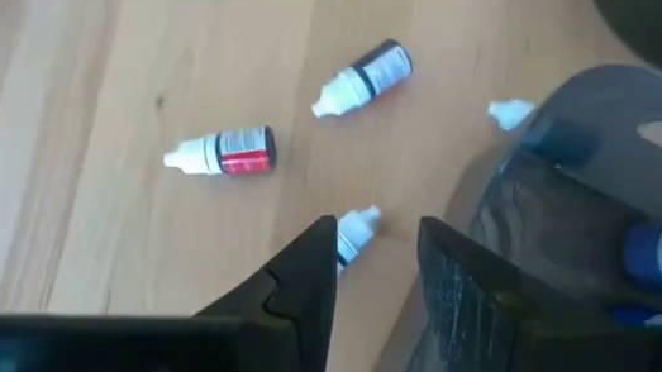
Q: Can you tell if the red bottle located at (225,152) is more than 30 centimeters away from the camera?
A: No.
Q: Quick one: depth of the point at (217,9)?
A: About 19.8 centimeters.
Q: Are the camera and the dark bottle located at (366,75) less than 8 centimeters apart?
A: No.
Q: Say which is nearer to the lens: the point at (590,98) or the white-tipped bottle located at (357,227).
A: The point at (590,98).
Q: Estimate the distance between the camera and the point at (360,290).
A: About 18.6 centimeters.
Q: I want to know how far the point at (653,51) is from the camera.
A: About 18.7 centimeters.
Q: what's the real distance the dark bottle located at (366,75) to the red bottle located at (225,152)
A: About 6.9 centimeters.
